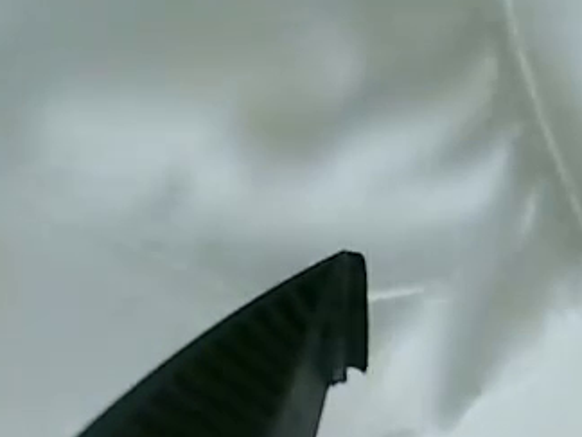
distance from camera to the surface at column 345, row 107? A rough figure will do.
Estimated at 151 millimeters.
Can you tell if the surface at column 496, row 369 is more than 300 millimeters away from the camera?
No
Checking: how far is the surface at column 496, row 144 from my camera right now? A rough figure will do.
Depth: 152 millimeters.
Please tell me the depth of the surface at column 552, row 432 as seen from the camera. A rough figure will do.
170 millimeters or so.
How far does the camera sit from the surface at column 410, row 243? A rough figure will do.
Estimated at 159 millimeters.
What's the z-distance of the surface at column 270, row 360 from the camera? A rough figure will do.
Somewhere near 108 millimeters.
